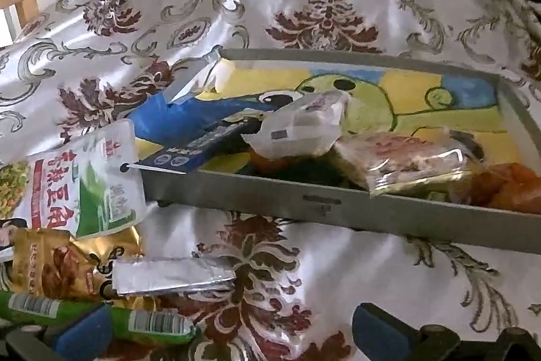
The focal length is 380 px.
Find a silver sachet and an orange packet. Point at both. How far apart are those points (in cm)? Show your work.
Silver sachet: pixel (172, 275), depth ≈ 21.5 cm
Orange packet: pixel (533, 186), depth ≈ 16.8 cm
Offset across the image ≈ 21.6 cm
Depth offset = 21.5 − 16.8 = 4.7 cm
Distance = √(offset across the image² + depth offset²) = √(21.6² + 4.7²) = 22.1 cm
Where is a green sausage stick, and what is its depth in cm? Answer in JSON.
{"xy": [147, 321], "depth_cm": 19.2}
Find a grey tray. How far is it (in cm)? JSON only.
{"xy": [329, 212], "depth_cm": 22.7}
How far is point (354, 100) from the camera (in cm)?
36.1
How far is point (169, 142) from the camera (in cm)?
32.9
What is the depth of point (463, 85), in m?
0.345
